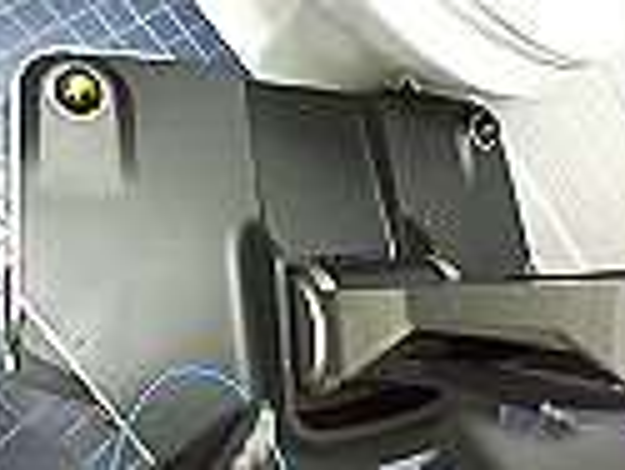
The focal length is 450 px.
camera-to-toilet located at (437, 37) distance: 0.476 m
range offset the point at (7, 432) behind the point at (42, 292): 0.179 m
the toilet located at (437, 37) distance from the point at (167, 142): 0.311 m
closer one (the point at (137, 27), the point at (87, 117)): the point at (87, 117)
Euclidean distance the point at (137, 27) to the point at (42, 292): 0.561 m
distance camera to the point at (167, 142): 0.497 m
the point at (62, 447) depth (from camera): 0.613 m
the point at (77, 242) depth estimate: 0.437 m
